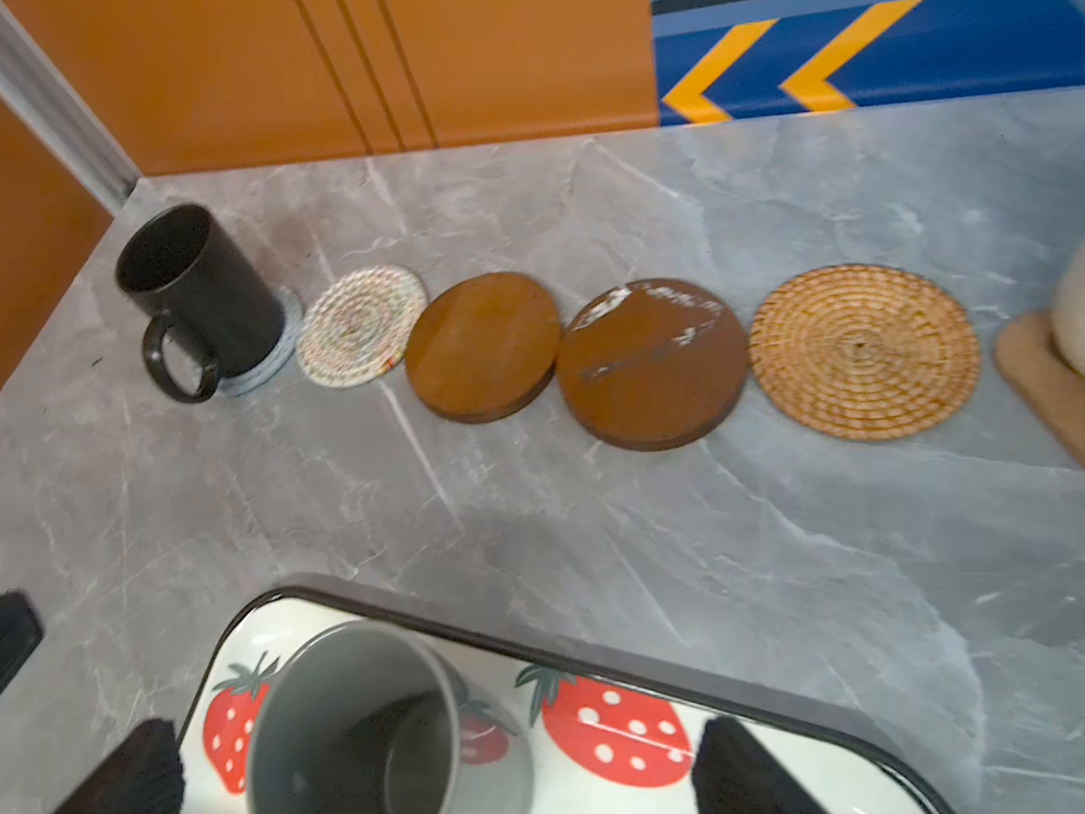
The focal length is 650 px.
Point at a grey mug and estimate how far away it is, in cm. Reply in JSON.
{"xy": [388, 790], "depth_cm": 30.9}
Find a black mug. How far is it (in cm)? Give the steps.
Location: (191, 278)
Endpoints: (143, 335), (247, 262)
Apparent size = √((247 − 143)² + (335 − 262)²) = 127 px
Physical size ≈ 8.5 cm
Depth = focal length × physical size ÷ apparent size = 650 × 8.5 ÷ 127 = 43.5 cm
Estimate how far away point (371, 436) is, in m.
0.44
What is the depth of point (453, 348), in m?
0.44
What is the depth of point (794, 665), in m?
0.29
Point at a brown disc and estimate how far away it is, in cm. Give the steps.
Location: (651, 350)
Endpoints: (557, 364), (747, 364)
Apparent size = 747 − 557 = 190 px
Physical size ≈ 10.7 cm
Depth = focal length × physical size ÷ apparent size = 650 × 10.7 ÷ 190 = 36.6 cm
